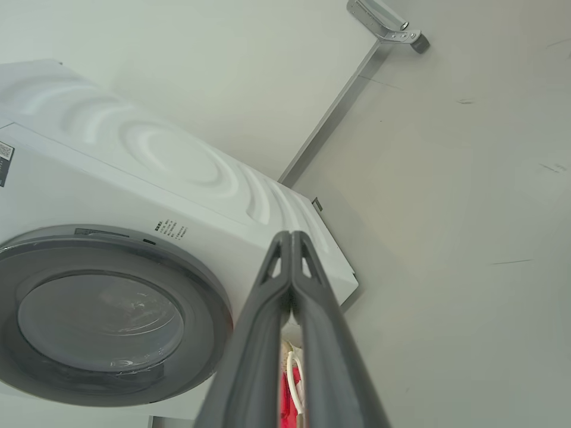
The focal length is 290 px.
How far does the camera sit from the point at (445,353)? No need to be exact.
449 millimeters

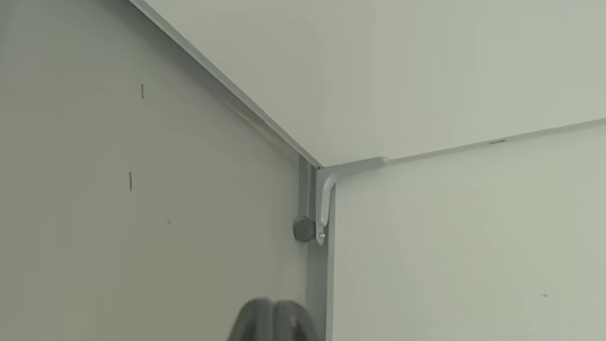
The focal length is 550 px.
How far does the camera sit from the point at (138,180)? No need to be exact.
786 millimeters

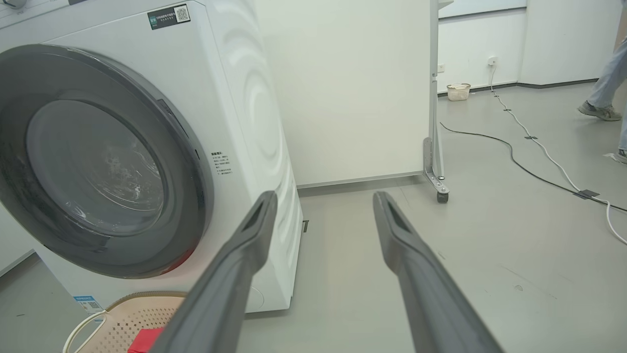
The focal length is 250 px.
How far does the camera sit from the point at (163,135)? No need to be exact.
418 millimeters

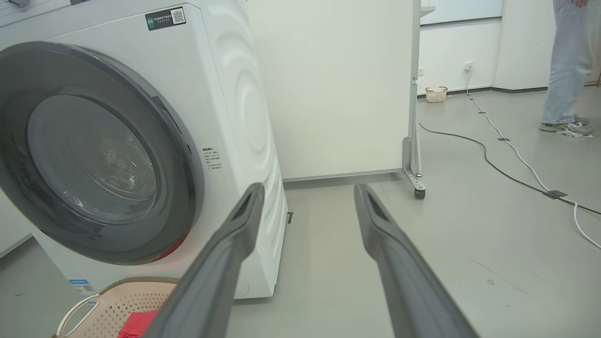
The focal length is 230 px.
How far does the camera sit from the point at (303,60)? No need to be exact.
885 millimeters

